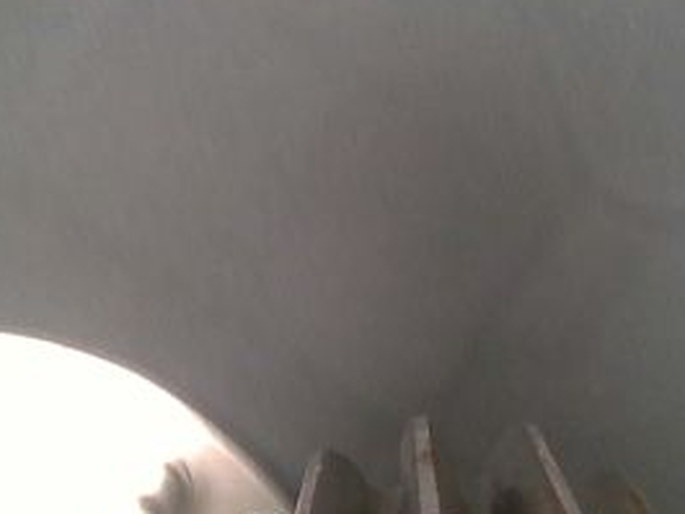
Query: What's the camera depth reading for point <634, 349>?
[A] 17.5 cm
[B] 8.7 cm
[C] 24.9 cm
[D] 12.4 cm
Result: [A] 17.5 cm
Query: What's the camera's distance to point <334, 151>?
[A] 33.5 cm
[B] 66.0 cm
[C] 8.7 cm
[D] 17.0 cm
Result: [D] 17.0 cm
Query: Could you work out the distance between point <500, 166> and point <78, 223>?
[A] 7.3 cm
[B] 14.6 cm
Result: [A] 7.3 cm
Query: What is the distance between the camera and point <228, 78>?
[A] 71.0 cm
[B] 16.8 cm
[C] 27.2 cm
[D] 44.0 cm
Result: [B] 16.8 cm
Query: distance from point <334, 151> to point <42, 19>?
[A] 9.1 cm
[B] 5.2 cm
[C] 15.9 cm
Result: [B] 5.2 cm
